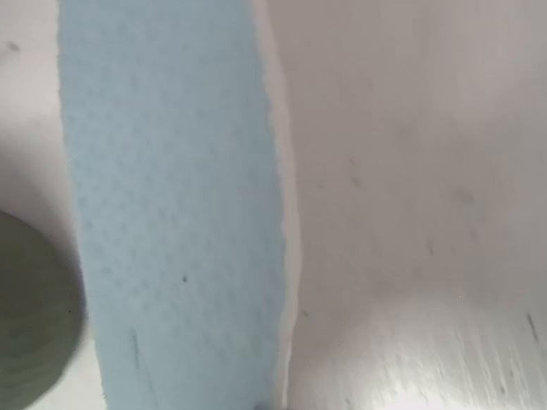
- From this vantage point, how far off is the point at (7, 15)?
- 152 mm.
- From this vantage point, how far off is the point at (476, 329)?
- 115 mm.
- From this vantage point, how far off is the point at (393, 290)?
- 120 mm.
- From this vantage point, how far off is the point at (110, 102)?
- 126 mm.
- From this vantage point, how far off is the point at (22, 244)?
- 152 mm.
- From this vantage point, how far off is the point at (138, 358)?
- 143 mm.
